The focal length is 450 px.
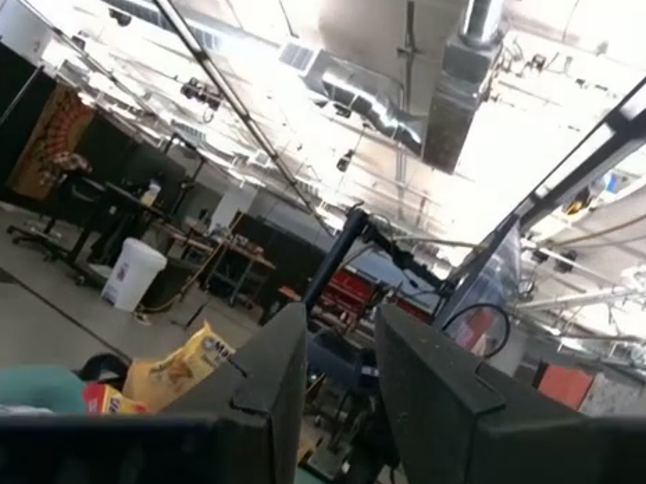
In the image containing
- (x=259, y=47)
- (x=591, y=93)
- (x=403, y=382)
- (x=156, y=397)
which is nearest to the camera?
(x=403, y=382)

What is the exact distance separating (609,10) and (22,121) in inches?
214.94

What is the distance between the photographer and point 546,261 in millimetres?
4819

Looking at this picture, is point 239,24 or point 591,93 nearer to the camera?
point 591,93

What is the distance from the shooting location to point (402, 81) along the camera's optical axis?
3.696 meters

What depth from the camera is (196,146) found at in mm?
5409

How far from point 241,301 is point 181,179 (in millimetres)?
1656

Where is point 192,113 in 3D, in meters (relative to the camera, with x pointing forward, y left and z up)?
(5.402, 1.595, 1.573)

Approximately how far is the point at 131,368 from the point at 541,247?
4816 millimetres

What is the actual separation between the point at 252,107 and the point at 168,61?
3.591 ft

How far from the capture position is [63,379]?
47.9cm

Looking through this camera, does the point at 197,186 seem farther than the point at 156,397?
Yes

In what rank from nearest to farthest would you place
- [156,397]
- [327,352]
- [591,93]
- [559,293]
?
1. [156,397]
2. [327,352]
3. [591,93]
4. [559,293]

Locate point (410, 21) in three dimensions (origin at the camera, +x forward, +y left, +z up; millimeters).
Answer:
(3024, -579, 1473)

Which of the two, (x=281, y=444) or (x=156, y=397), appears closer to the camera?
(x=281, y=444)

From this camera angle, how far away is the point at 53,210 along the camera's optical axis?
5135 millimetres

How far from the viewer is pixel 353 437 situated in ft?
2.438

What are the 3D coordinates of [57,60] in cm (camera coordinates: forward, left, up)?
(502.6, 307.3, 210.8)

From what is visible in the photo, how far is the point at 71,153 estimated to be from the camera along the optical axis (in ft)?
16.074

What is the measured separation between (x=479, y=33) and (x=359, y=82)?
4.363 feet

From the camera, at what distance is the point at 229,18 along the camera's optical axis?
4.052 metres

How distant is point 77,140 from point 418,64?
12.549 ft

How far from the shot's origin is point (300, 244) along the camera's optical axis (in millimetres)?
5513
